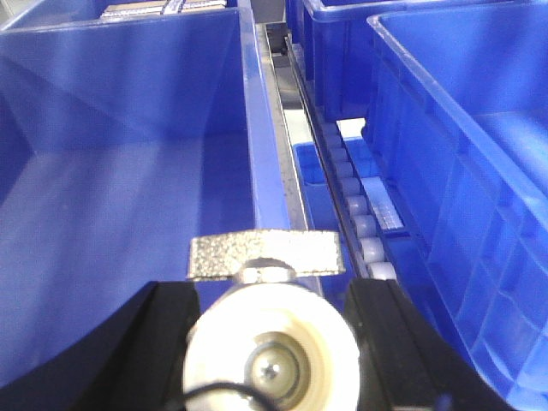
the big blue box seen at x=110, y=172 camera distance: 22.2 in.
